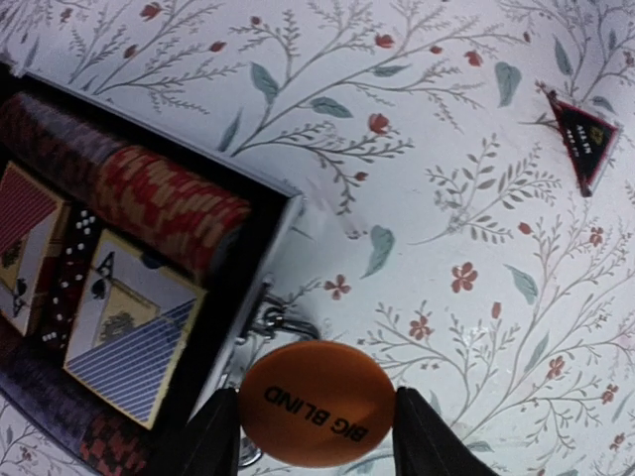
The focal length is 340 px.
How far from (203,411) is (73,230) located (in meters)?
0.14

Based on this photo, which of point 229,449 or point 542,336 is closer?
point 229,449

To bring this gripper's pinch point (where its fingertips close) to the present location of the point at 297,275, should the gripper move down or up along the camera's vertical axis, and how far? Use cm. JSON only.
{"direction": "up", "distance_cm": 3.1}

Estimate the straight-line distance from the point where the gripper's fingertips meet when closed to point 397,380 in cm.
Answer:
9.2

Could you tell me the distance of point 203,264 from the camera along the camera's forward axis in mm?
128

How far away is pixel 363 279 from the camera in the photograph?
17.0 centimetres

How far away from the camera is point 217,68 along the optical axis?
17.3cm

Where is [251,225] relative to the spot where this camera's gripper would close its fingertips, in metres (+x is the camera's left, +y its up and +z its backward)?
(0.027, 0.055, -0.046)

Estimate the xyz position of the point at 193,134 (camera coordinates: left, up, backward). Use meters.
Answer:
(0.066, 0.055, -0.173)

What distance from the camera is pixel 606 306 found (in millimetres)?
167

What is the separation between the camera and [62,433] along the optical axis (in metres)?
0.13

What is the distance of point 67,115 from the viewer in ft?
0.45

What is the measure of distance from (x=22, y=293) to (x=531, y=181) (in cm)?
30.6

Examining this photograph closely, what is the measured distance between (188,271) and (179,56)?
129mm

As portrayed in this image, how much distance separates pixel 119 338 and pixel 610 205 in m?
0.31

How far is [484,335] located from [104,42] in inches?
11.97

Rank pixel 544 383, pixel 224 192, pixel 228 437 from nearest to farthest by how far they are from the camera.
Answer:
1. pixel 228 437
2. pixel 224 192
3. pixel 544 383

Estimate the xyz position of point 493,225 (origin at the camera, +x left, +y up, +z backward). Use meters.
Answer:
(-0.098, 0.004, -0.169)

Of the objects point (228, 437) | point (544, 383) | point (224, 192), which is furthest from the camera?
point (544, 383)

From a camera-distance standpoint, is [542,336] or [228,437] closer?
[228,437]

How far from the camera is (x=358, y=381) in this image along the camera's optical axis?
0.293 ft

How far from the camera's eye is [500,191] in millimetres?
169

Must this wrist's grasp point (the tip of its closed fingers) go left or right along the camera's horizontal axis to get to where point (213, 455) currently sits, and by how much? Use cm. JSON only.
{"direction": "left", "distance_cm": 2.5}

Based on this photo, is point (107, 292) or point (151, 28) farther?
point (151, 28)

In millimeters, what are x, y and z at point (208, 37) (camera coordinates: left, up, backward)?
(64, 118, -173)

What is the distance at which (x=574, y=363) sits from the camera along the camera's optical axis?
6.57 inches

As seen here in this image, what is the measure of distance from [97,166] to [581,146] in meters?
0.27
